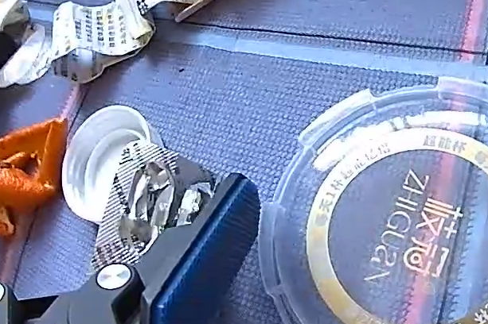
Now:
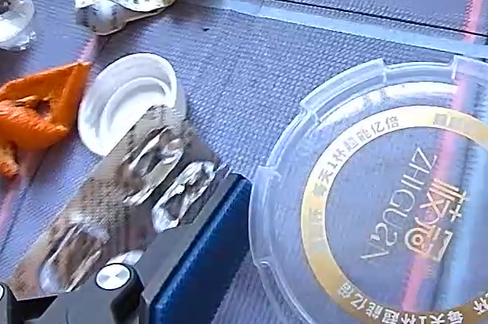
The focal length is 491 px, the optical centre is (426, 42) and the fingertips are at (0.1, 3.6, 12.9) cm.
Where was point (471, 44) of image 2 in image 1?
[469, 64]
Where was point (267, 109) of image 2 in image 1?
[243, 158]
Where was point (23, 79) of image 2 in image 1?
[11, 136]
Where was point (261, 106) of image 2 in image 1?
[237, 155]
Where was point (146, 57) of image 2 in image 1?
[119, 109]
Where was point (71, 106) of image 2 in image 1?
[54, 164]
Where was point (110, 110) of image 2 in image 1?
[92, 166]
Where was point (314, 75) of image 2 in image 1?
[294, 115]
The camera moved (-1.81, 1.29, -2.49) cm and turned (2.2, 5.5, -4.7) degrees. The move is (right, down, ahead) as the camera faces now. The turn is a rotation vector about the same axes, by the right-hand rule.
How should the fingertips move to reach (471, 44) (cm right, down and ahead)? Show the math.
Same point in image 1: (469, 64)
Lens distortion: small
Corrected for the turn = (469, 64) rotated by (-2.2, -5.5, 4.7) degrees = (419, 84)
Disparity in x = 419 - 471 = -52 px
Pixels from centre = 419 - 426 = -7 px
Depth = (focal length · move right - pixels from centre · move ahead) / disparity = (491 · (-1.81) - (-7) · (-2.49)) / (-52) = (-888.71 - 17.43) / (-52) = -906.14 / (-52) = 17.4 cm
Right of the camera = (x - centre x) · depth / focal length = (471 - 426) · 17.4 / 491 = 1.6 cm
Down from the camera = (y - centre y) · depth / focal length = (44 - 42) · 17.4 / 491 = 0.1 cm
Offset = (right, down, depth) - fingertips = (1.6, 0.1, 17.4) - (0.1, 3.6, 12.9) = (1.5, -3.5, 4.5) cm
Between the fingers? no
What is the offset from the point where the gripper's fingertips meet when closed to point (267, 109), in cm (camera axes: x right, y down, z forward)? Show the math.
Same point in image 1: (243, 158)
Lens distortion: noticeable, but triangulation still works here
Corrected for the turn = (243, 158) rotated by (-2.2, -5.5, 4.7) degrees = (175, 165)
Disparity in x = 175 - 267 = -92 px
Pixels from centre = 175 - 426 = -251 px
Depth = (focal length · move right - pixels from centre · move ahead) / disparity = (491 · (-1.81) - (-251) · (-2.49)) / (-92) = (-888.71 - 624.99) / (-92) = -1513.7 / (-92) = 16.5 cm
Right of the camera ≈ -5.6 cm
Down from the camera ≈ 2.3 cm
Offset = (right, down, depth) - fingertips = (-5.6, 2.3, 16.5) - (0.1, 3.6, 12.9) = (-5.7, -1.3, 3.6) cm
Between the fingers? no
